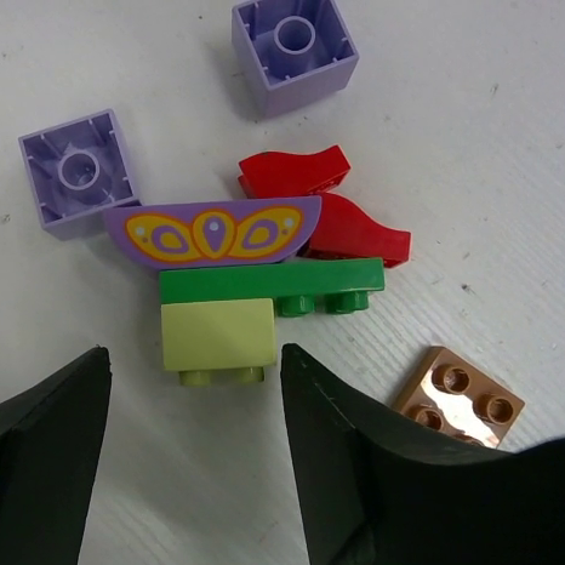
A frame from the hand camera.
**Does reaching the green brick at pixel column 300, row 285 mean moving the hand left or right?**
Right!

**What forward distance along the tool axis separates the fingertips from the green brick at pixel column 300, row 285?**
Roughly 7 millimetres ahead of the tips.

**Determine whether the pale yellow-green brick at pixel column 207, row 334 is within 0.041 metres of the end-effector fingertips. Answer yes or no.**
Yes.

